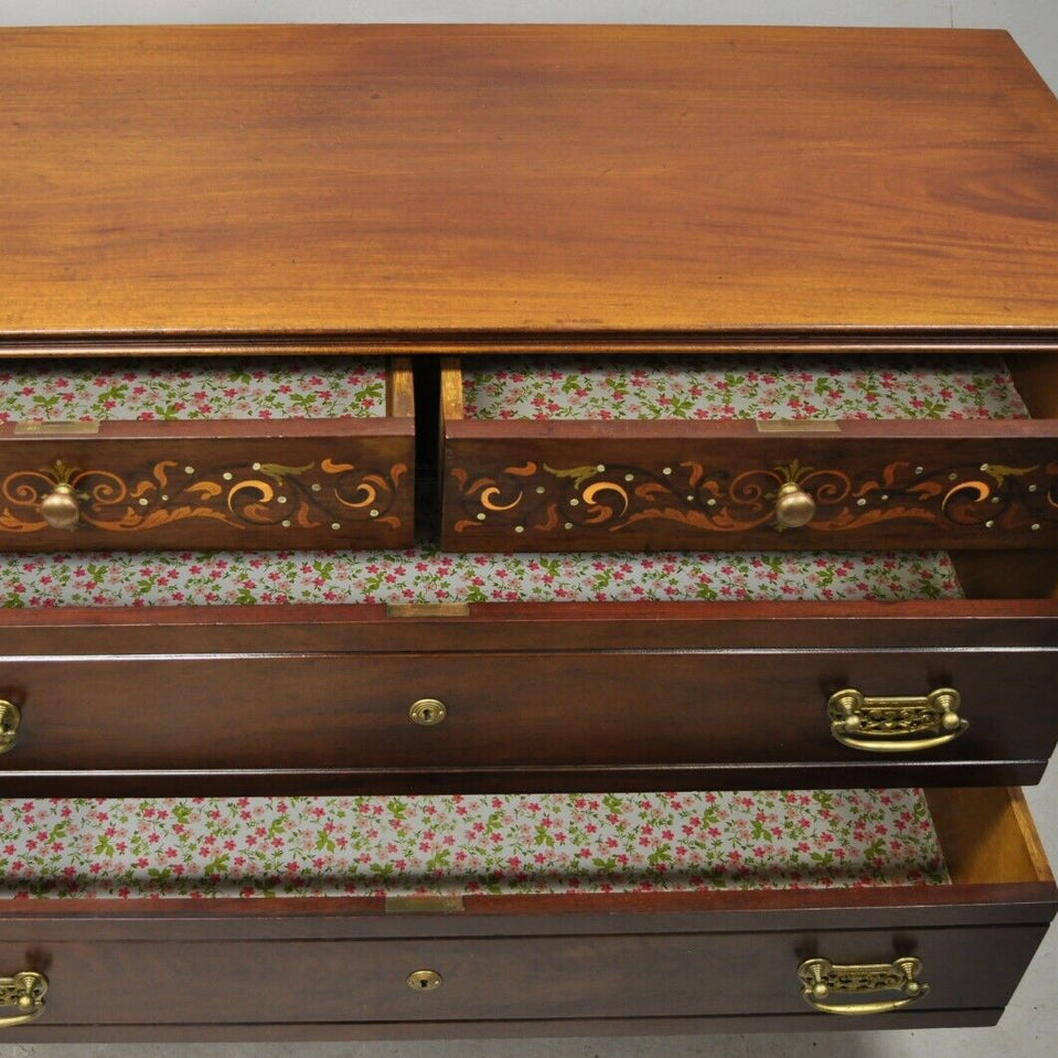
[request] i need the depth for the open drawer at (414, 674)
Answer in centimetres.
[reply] 173 centimetres
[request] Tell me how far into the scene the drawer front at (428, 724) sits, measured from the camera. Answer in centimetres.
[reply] 177 centimetres
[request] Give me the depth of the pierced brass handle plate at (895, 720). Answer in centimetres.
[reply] 177 centimetres
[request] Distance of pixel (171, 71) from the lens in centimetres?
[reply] 194 centimetres
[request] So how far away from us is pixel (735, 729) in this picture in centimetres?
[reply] 179 centimetres
